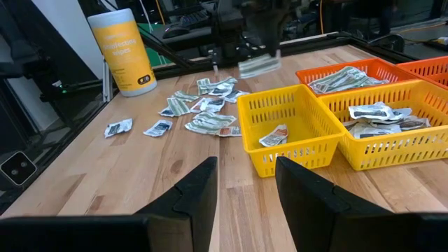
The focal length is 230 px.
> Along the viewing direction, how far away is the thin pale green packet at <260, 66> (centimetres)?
43.6cm
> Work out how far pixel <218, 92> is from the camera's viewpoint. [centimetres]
54.0cm
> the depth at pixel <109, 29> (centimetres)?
54.7cm
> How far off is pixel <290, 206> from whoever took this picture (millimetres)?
87mm
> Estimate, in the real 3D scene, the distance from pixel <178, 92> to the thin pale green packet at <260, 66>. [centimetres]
24.5cm
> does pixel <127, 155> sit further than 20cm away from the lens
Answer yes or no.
yes
